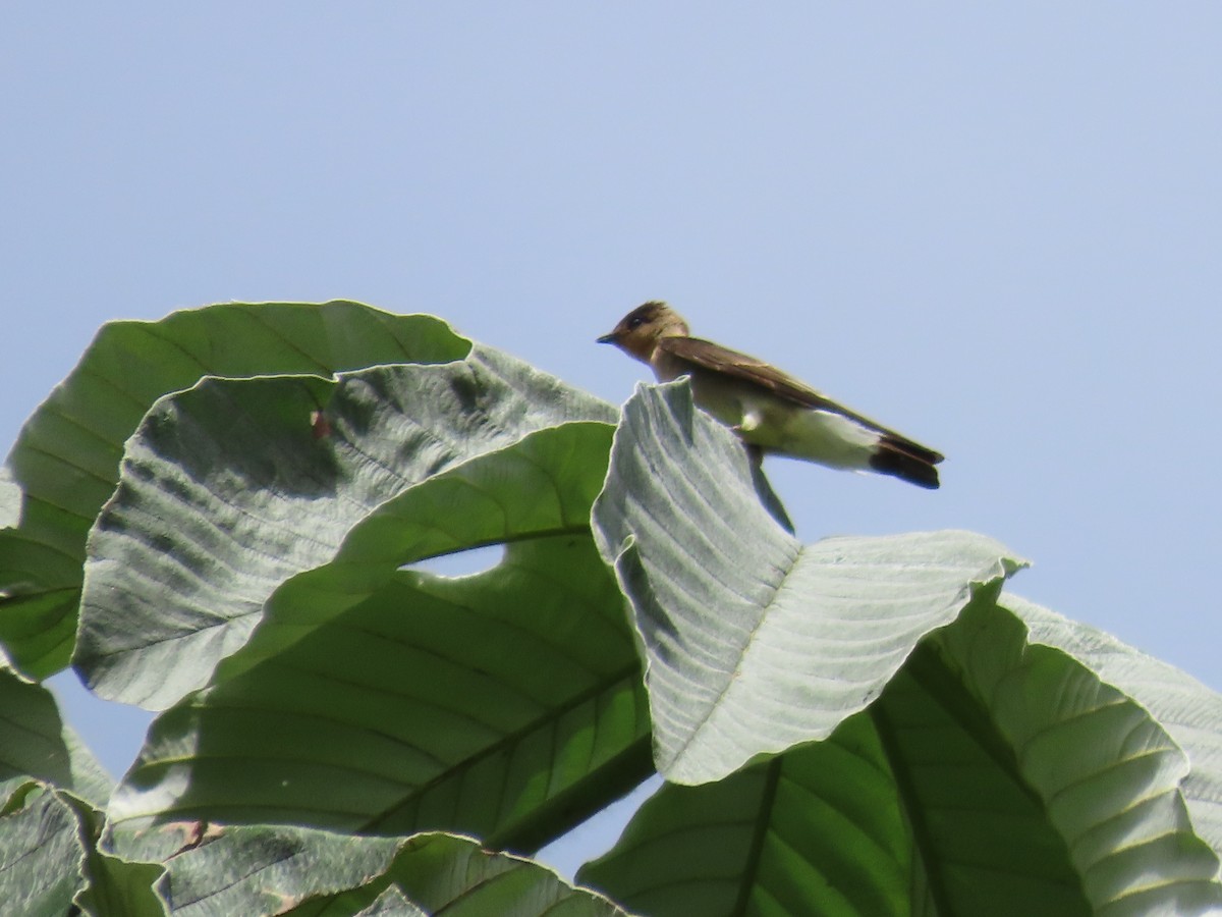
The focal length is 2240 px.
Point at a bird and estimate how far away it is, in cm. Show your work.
Pixel: (769, 399)
Endpoints: (615, 326), (937, 485)
Span in the image = sqrt((937 - 615)^2 + (485 - 326)^2) = 359 px
Real span: about 12.2 cm
Distance from the camera = focal length * real span / span in the image = 2240 * 12.2 / 359 = 76.1 cm
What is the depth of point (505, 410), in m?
0.42
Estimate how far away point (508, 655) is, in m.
0.42
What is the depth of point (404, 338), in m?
0.43
